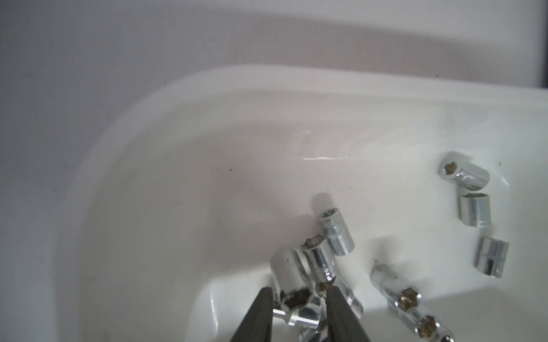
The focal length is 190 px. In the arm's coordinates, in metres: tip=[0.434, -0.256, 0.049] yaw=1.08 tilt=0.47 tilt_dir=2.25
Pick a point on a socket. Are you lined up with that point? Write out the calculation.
Socket: pixel (290, 278)
Going straight down, the gripper lands at: (281, 271)
Error right in the image ≈ 0.005 m
Error up in the image ≈ -0.002 m
Image right, in the arm's axes = (cos(yaw), sin(yaw)) = (cos(1.08), sin(1.08)) = (0.471, 0.882)
Image up, in the arm's axes = (-sin(yaw), cos(yaw)) = (-0.882, 0.471)
Move = error right × image right + error up × image up = 0.005 × (0.471, 0.882) + (-0.002) × (-0.882, 0.471) = (0.004, 0.003) m
Target = tip + move = (0.434, -0.256) + (0.004, 0.003) = (0.438, -0.253) m
Distance to move = √(0.004² + 0.003²) = 0.005 m
Lined up (within 0.02 m)? 0.005 < 0.02, so yes
